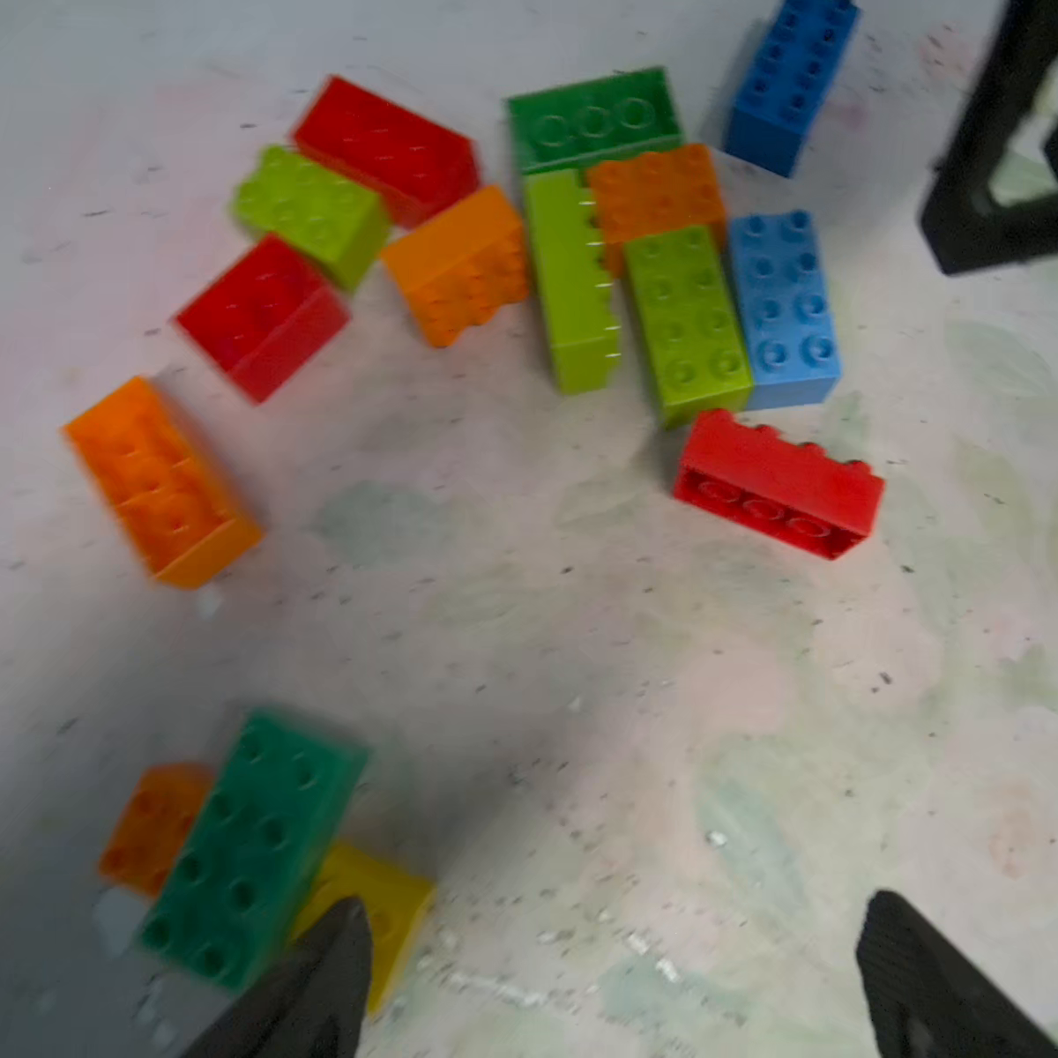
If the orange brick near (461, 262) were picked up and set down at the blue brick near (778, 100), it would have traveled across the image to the right.
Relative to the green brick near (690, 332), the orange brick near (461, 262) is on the left in the image.
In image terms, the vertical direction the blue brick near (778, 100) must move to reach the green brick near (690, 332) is down.
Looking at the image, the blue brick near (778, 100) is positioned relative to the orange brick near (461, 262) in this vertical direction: up.
